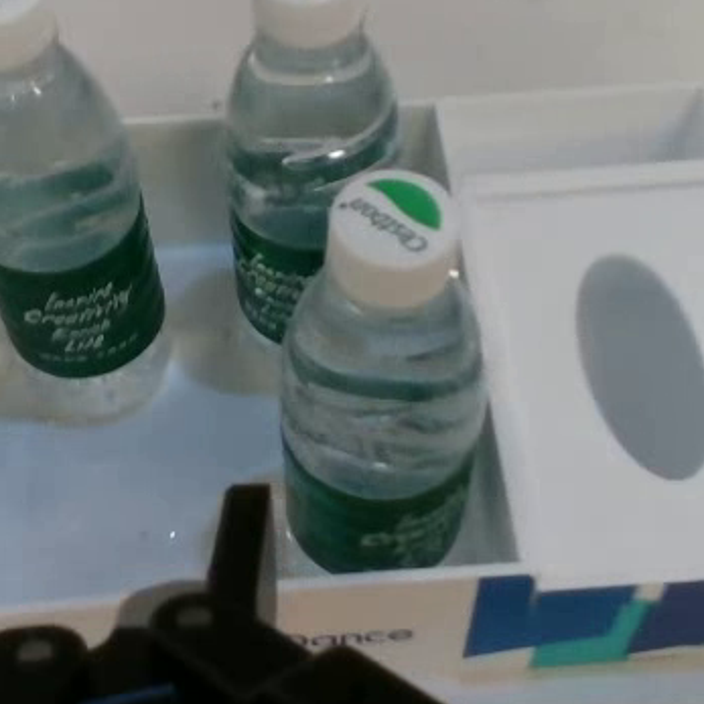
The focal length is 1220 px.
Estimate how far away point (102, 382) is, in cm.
45.2
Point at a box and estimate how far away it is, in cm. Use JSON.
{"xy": [627, 542], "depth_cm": 36.3}
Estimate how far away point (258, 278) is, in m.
0.430
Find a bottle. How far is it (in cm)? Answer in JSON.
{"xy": [384, 386], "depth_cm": 31.8}
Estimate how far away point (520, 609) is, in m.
0.373
